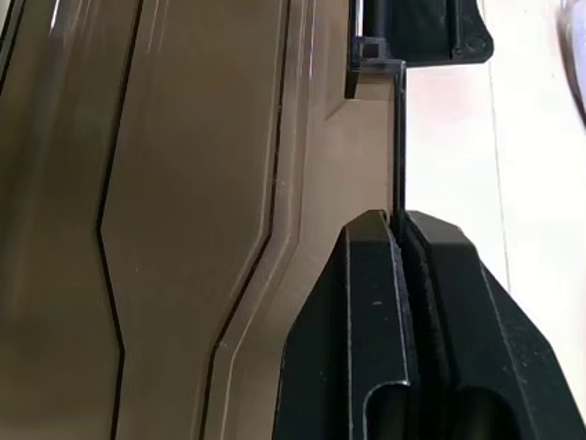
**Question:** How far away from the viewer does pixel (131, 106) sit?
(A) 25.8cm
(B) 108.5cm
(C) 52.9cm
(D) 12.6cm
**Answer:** (D) 12.6cm

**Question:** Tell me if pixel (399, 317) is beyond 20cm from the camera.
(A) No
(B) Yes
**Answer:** (A) No

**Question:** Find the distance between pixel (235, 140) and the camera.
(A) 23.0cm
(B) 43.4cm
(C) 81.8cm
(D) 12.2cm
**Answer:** (D) 12.2cm

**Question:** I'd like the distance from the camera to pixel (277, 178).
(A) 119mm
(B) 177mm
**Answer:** (A) 119mm

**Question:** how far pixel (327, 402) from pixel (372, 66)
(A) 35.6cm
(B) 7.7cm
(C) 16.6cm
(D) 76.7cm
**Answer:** (B) 7.7cm

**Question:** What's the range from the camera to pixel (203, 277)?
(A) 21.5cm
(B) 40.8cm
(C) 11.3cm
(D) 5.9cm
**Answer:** (C) 11.3cm

